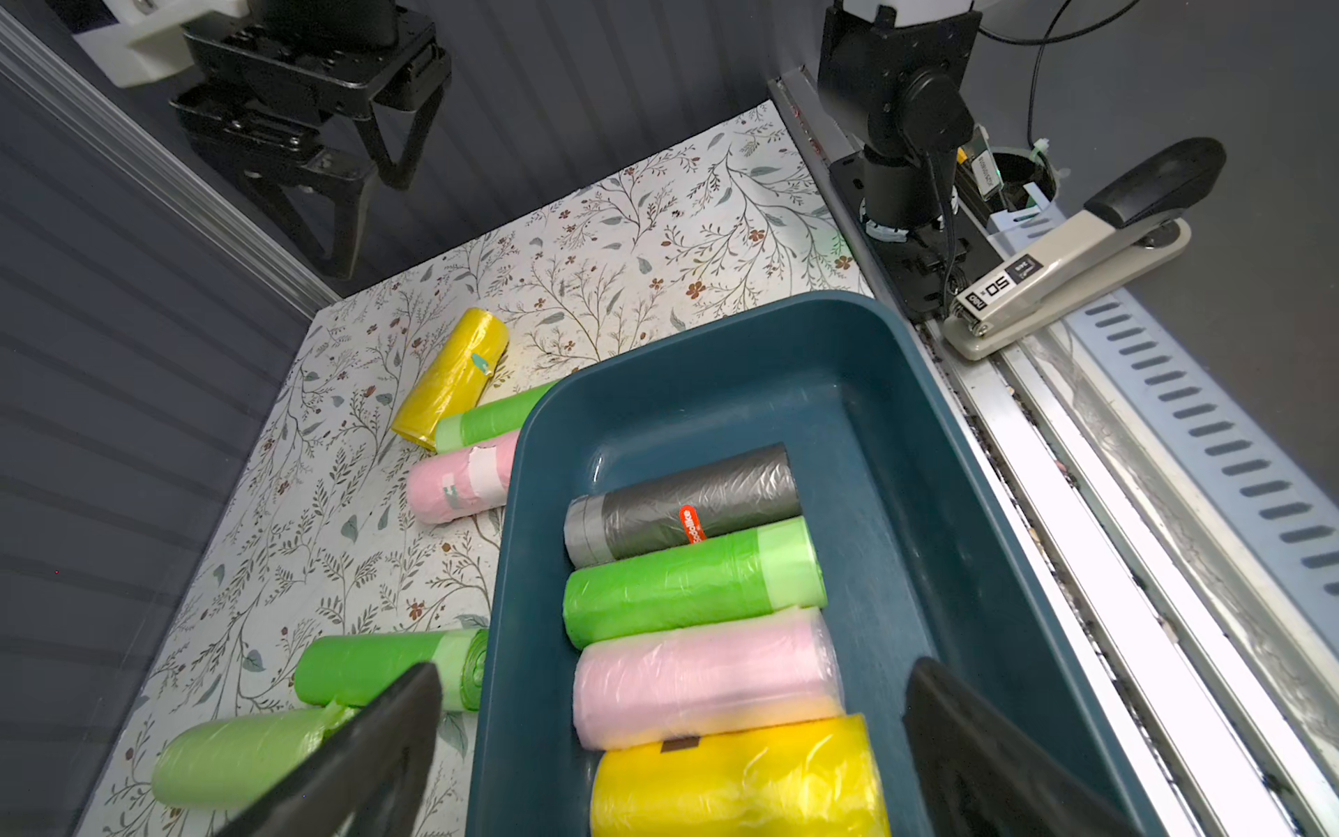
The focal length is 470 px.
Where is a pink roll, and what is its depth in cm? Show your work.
Pixel: (750, 672)
Opposite edges: (573, 698), (836, 659)
Span in the image = √((836 − 573)² + (698 − 659)²) = 266 px
Actual span ≈ 12.9 cm
Depth = focal length × actual span / span in the image = 470 × 12.9 / 266 = 22.8 cm
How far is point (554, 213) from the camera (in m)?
0.598
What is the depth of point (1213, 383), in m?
0.251
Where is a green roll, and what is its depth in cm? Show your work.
Pixel: (746, 573)
Opposite edges: (563, 614), (816, 560)
Span in the image = √((816 − 563)² + (614 − 560)²) = 259 px
Actual span ≈ 14.5 cm
Depth = focal length × actual span / span in the image = 470 × 14.5 / 259 = 26.3 cm
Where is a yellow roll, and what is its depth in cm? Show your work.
Pixel: (788, 780)
Opposite edges: (595, 776), (878, 776)
Span in the image = 878 − 595 = 283 px
Actual span ≈ 12.6 cm
Depth = focal length × actual span / span in the image = 470 × 12.6 / 283 = 20.9 cm
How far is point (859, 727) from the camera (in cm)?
20.1
